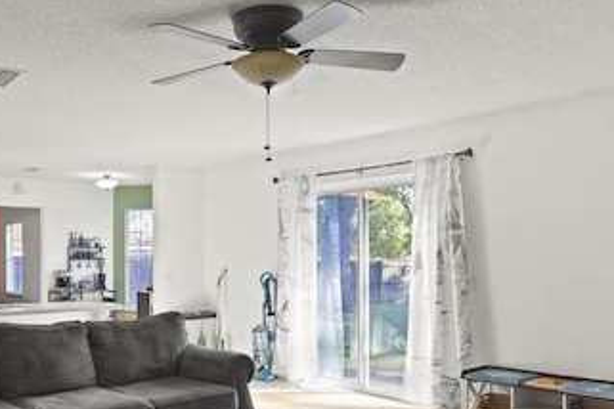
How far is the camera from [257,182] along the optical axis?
7156 millimetres

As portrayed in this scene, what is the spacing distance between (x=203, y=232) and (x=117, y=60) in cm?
437

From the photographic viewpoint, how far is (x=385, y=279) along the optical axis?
241 inches

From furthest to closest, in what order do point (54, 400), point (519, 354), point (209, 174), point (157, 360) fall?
point (209, 174)
point (519, 354)
point (157, 360)
point (54, 400)

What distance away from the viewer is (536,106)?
16.6 feet

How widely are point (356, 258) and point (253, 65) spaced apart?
368cm

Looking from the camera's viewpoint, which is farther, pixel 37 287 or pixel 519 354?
pixel 37 287

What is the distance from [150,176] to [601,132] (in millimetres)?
5433

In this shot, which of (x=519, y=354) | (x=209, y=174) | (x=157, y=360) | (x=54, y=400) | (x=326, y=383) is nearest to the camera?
(x=54, y=400)

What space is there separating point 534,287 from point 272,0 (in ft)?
10.5

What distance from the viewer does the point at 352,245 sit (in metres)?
6.36

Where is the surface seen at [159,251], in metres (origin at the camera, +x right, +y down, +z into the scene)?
(-1.82, 0.58, 7.60)

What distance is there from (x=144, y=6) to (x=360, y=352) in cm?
425

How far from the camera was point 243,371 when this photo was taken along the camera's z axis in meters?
4.14

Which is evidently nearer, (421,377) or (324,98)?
(324,98)

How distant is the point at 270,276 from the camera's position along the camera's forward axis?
6.82 m

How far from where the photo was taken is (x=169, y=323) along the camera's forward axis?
445 cm

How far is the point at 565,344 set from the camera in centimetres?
482

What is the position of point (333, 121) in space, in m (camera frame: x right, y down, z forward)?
(0.19, -0.66, 5.38)

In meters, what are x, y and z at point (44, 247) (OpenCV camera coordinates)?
(-3.71, 0.59, 8.46)

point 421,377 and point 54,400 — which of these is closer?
point 54,400

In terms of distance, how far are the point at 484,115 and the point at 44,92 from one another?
334cm

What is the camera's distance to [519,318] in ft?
16.6
